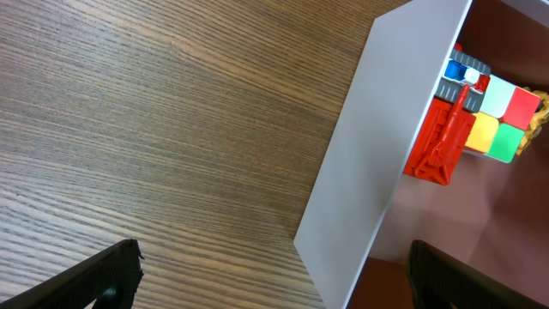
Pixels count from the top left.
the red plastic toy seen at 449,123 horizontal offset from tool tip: right: 10.0 cm
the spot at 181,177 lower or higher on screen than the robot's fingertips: higher
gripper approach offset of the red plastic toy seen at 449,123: 8.0 cm
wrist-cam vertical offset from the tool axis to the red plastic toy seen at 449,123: up: 1.9 cm
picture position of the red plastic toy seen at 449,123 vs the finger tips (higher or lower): higher
